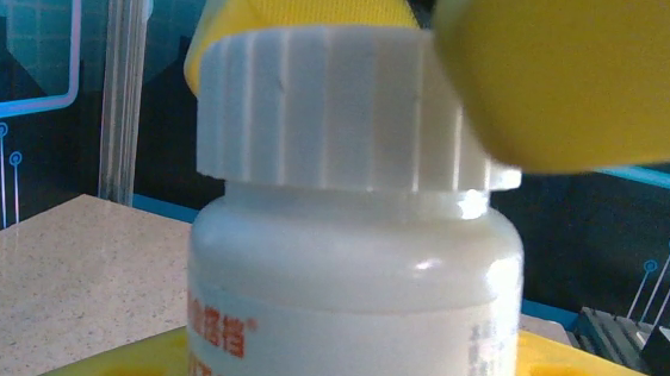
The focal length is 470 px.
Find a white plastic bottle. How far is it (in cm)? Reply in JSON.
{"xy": [354, 263], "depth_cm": 4.1}
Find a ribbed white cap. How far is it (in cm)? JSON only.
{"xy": [336, 107], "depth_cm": 4.2}
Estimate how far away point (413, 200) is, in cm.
4.4
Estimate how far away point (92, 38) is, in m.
0.629
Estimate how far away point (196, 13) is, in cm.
65.6
